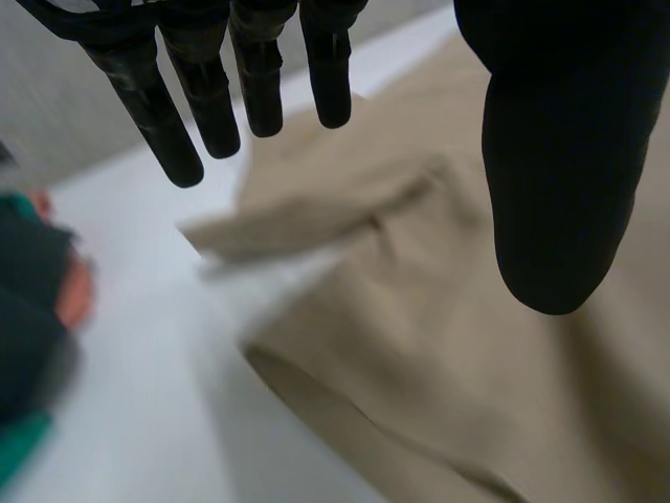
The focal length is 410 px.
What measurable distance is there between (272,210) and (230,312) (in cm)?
11.0

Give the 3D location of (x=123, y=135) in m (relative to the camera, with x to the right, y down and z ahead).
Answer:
(-0.320, -0.179, 0.613)

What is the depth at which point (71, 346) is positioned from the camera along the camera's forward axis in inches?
11.25

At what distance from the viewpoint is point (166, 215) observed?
1.343 feet

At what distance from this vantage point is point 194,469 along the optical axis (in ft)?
0.65

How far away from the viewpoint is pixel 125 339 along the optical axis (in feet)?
0.92

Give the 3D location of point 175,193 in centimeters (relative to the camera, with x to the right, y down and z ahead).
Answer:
(-17.6, -6.7, 44.8)

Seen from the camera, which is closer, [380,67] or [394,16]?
[380,67]

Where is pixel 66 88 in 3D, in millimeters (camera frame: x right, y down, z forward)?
(-367, -227, 554)

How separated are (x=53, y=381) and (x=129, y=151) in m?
0.45

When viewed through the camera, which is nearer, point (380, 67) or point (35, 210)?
point (35, 210)

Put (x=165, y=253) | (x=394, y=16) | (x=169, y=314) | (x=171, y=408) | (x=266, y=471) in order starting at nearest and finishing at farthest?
(x=266, y=471) < (x=171, y=408) < (x=169, y=314) < (x=165, y=253) < (x=394, y=16)

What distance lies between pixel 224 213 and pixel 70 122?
0.36 metres

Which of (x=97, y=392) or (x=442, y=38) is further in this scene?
(x=442, y=38)

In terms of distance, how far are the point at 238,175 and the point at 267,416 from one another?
0.29 meters

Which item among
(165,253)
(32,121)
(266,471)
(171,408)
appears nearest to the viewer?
(266,471)

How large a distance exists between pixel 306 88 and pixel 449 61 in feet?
0.70

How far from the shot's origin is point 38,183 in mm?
583

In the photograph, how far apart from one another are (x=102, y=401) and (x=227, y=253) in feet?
0.44

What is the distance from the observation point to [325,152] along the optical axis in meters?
0.42

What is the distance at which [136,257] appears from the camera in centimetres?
36.1

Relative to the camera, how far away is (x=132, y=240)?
0.39m

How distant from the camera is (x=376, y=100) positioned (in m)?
0.49
